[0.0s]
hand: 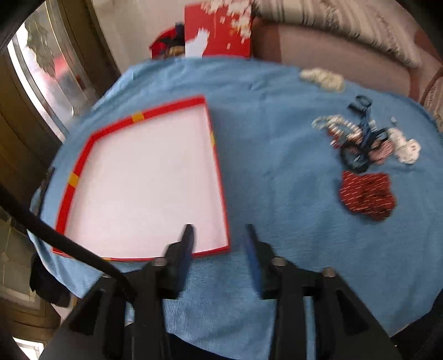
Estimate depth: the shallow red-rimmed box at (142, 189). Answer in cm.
Its depth is about 20.8 centimetres.
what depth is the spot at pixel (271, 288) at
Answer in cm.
It's roughly 6.5 centimetres from the lens.
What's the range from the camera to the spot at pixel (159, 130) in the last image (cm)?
Around 27.5 centimetres.
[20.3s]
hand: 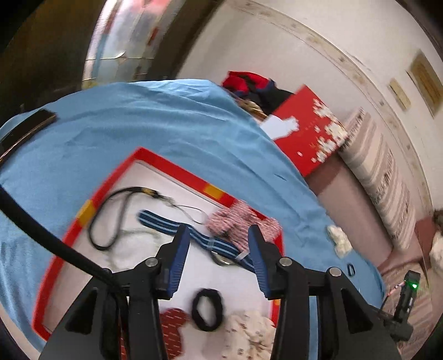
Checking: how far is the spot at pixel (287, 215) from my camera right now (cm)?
Estimated at 35.8 centimetres.
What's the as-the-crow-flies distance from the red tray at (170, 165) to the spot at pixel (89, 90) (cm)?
That's roughly 28.4 centimetres.
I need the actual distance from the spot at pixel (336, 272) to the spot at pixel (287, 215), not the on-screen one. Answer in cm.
Best guess: 31.2 centimetres.
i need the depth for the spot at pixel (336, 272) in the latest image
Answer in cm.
Its depth is about 6.1 centimetres.
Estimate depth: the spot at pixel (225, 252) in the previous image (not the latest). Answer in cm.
I'd estimate 16.2 centimetres.
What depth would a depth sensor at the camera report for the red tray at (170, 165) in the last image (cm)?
22.6 centimetres, roughly.
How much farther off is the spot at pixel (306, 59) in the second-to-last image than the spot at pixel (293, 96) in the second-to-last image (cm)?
I'd say 10.4 centimetres.
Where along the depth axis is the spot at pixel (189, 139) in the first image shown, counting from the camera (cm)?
The camera is 25.0 centimetres from the spot at pixel (189, 139) in the first image shown.
